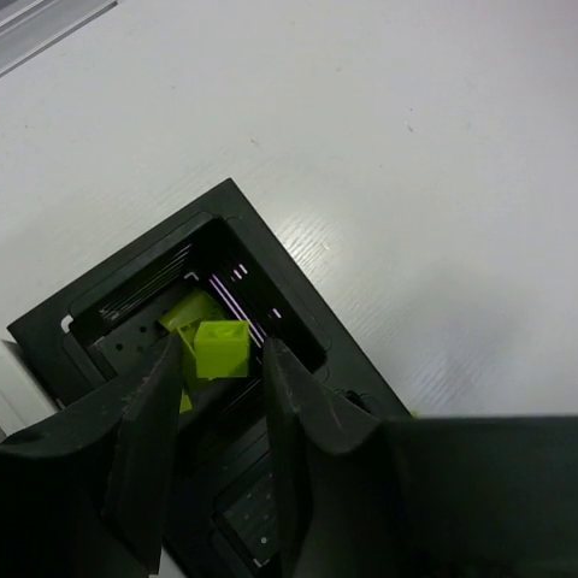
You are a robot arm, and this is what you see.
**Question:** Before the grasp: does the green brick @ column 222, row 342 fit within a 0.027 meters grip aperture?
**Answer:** yes

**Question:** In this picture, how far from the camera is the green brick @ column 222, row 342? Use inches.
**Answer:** The camera is 5.4 inches from the green brick @ column 222, row 342.

